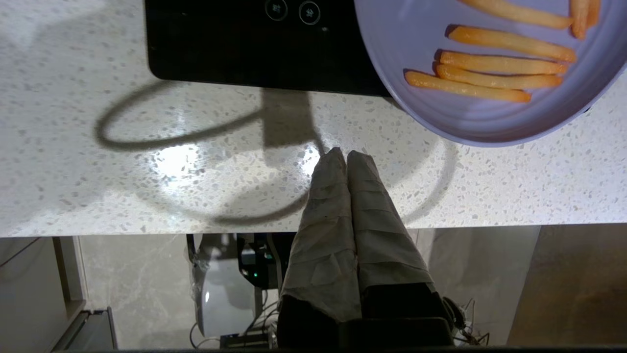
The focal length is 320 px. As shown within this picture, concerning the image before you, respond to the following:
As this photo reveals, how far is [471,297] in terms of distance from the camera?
4.648 ft

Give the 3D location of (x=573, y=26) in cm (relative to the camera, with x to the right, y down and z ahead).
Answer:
(17.4, -10.3, 21.1)

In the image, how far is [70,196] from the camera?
20.0 cm

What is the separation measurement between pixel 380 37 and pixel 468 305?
1.558 metres

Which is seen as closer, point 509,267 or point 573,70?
point 573,70

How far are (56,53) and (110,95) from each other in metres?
0.034

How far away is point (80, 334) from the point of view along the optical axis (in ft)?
3.423

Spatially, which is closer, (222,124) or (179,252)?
(222,124)

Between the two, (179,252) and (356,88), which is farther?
(179,252)

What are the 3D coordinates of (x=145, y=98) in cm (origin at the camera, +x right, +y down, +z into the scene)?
(-10.3, -5.0, 19.2)

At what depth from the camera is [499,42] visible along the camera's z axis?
20.7cm

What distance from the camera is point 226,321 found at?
970 mm

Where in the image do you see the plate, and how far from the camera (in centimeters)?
(417, 48), 20.1 centimeters

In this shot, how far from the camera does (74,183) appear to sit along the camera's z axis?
19.9 cm

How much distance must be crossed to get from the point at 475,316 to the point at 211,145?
5.391 feet

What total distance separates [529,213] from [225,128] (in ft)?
0.872

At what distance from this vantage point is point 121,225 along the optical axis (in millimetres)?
212

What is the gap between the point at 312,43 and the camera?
0.194 meters
